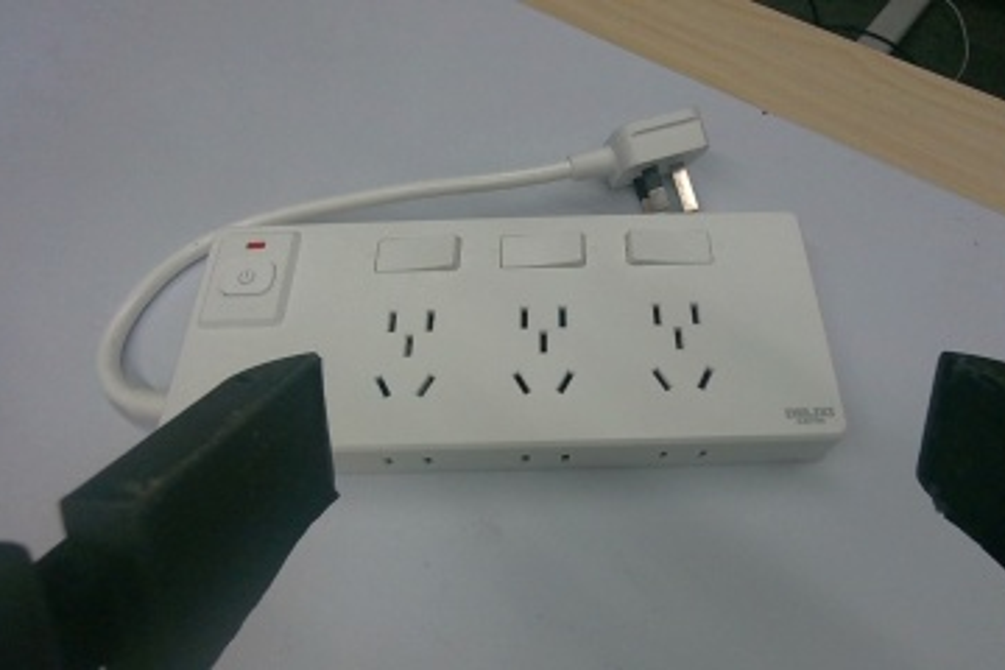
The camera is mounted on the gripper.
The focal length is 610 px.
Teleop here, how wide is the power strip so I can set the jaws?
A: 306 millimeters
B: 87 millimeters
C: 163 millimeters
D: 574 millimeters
B
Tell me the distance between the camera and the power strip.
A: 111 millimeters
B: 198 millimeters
B
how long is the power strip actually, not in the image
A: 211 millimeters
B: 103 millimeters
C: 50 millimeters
A
